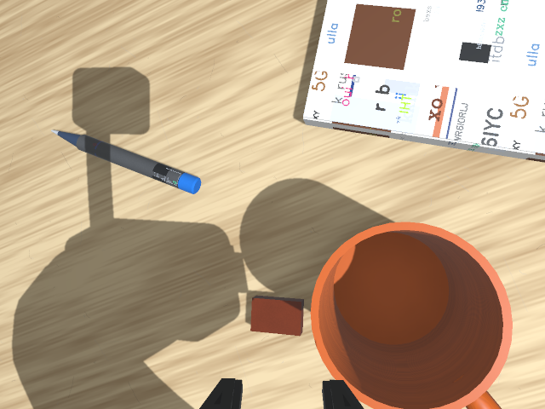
end effector to the book at (434, 73) axial: 15.0 cm
closest to end effector among the marker at (133, 162) and the block at (277, 315): the block
end effector to point (472, 288) axial: 5.8 cm
end effector tip to the mug at (412, 319) distance: 13.3 cm
vertical error from the gripper's centerline to the book at (434, 73), wrist view: up 7.6 cm
